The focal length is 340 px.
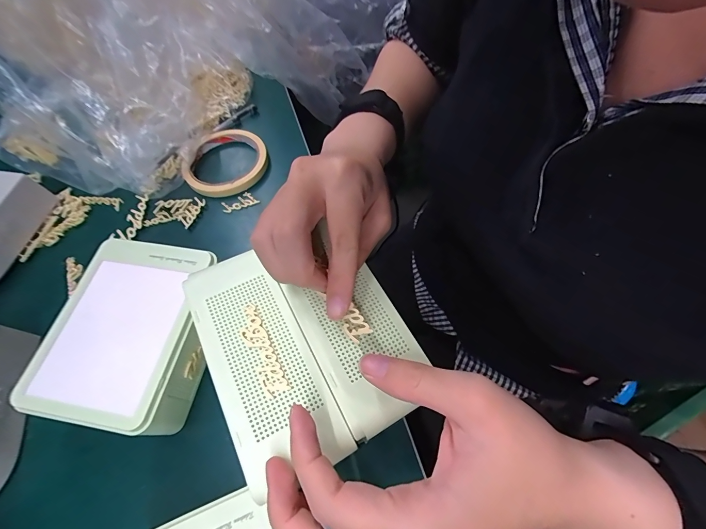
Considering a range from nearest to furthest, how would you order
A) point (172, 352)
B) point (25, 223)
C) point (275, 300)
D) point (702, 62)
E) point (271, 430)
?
point (702, 62) < point (271, 430) < point (275, 300) < point (172, 352) < point (25, 223)

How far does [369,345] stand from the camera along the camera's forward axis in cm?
19.0

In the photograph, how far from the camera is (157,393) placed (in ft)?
0.762

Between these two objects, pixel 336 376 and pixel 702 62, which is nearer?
pixel 702 62

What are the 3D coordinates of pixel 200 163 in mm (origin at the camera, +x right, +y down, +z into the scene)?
(-178, -118, 399)

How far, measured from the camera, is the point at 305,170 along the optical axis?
0.597 feet

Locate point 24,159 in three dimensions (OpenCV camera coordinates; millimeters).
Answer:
(-402, -129, 418)

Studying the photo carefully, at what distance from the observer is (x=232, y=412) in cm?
17.7

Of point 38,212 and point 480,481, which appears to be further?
point 38,212

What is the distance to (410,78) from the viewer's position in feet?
1.090

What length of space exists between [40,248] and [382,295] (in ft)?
1.233

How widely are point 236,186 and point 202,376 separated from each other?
7.78 inches

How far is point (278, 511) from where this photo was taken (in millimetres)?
146

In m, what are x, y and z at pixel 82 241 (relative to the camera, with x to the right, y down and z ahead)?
(-0.289, -0.025, 0.365)

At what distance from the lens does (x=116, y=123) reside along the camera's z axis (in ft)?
1.249

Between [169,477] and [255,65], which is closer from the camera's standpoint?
[169,477]

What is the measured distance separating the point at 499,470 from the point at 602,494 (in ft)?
0.163

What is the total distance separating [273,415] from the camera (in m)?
0.175

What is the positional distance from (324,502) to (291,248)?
0.106 m

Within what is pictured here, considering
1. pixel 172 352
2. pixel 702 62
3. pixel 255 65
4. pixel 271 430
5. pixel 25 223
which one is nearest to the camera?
pixel 702 62

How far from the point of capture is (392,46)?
0.346m

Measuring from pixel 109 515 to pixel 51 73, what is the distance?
0.491 metres

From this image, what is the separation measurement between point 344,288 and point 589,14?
0.517 ft
